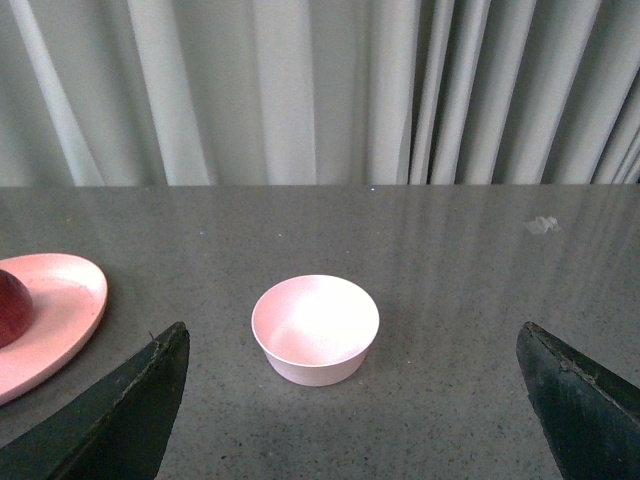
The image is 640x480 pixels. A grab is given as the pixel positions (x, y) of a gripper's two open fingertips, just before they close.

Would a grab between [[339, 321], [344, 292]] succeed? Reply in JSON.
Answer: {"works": true}

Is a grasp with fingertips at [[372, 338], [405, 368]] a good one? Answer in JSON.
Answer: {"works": false, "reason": "finger_hits_object"}

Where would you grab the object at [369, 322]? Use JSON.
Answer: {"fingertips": [[351, 334], [386, 334]]}

